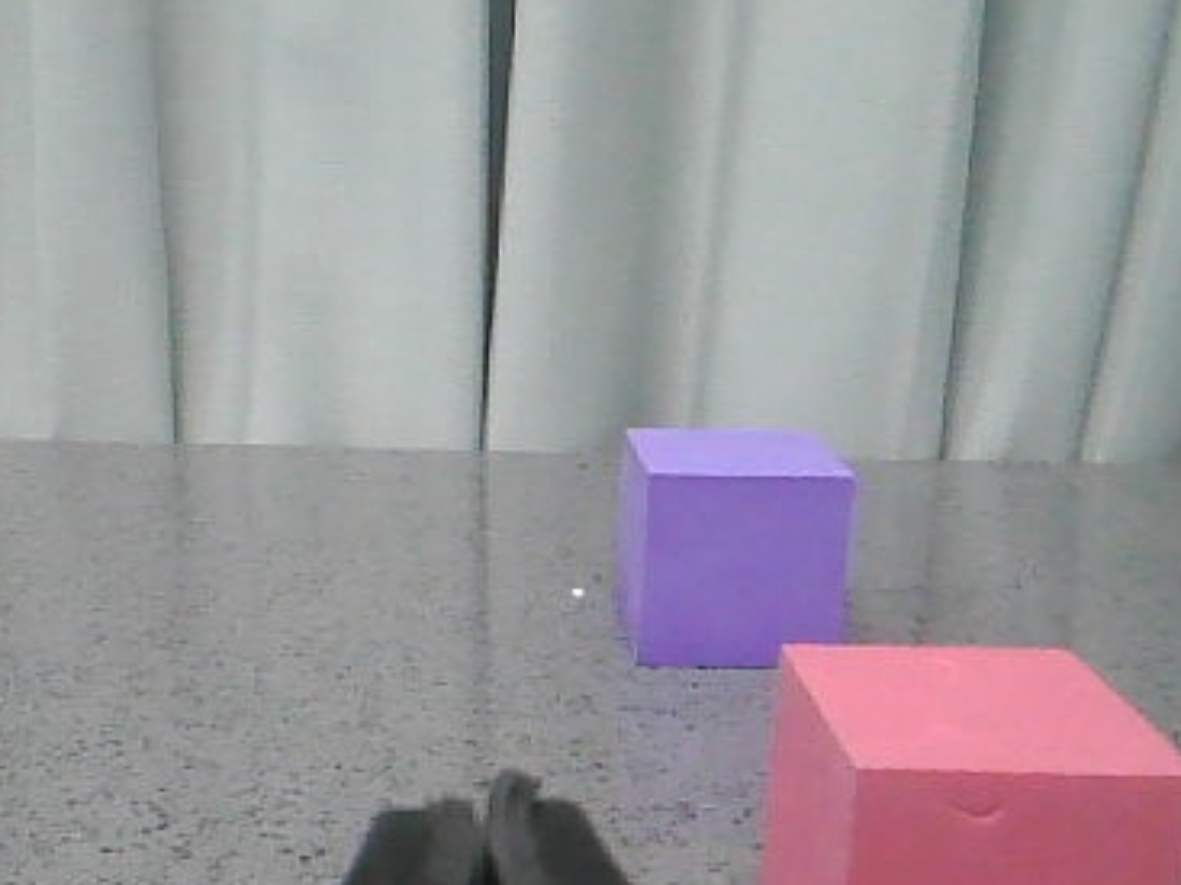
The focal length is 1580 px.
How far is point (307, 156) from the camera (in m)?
0.683
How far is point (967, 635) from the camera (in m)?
0.510
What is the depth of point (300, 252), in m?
0.696
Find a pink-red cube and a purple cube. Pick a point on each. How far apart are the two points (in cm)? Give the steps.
Pink-red cube: at (976, 809), depth: about 27.2 cm
Purple cube: at (735, 532), depth: about 46.4 cm
Difference in the image plane: about 5.0 cm
Depth difference = 46.4 - 27.2 = 19.2 cm
Straight-line distance = sqrt(difference in the image plane^2 + depth difference^2) = sqrt(5.0^2 + 19.2^2) = 19.8 cm
